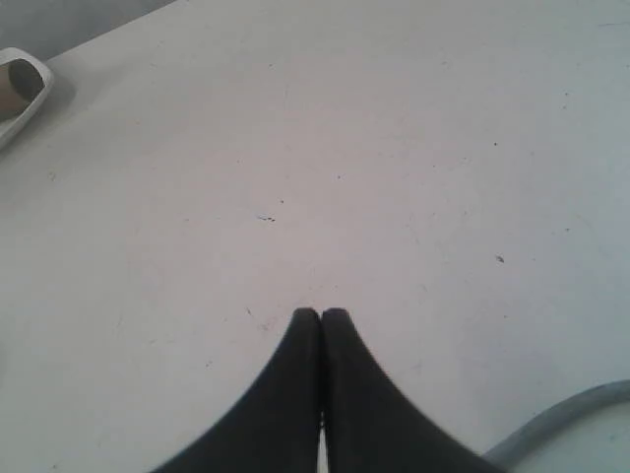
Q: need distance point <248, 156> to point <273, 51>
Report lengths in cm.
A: 14.4cm
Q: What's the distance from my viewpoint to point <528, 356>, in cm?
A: 20.5cm
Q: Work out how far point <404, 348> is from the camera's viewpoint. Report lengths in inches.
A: 8.9in
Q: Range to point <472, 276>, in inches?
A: 9.3in
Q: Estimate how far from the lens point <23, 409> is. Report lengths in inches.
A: 11.3in
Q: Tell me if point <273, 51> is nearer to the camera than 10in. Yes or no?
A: no
